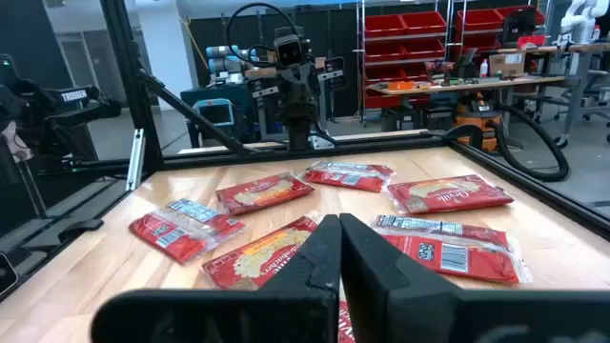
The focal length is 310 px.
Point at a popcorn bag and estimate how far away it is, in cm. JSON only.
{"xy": [458, 193], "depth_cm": 47.7}
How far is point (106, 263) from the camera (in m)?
0.40
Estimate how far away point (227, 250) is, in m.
0.40
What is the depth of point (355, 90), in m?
4.06
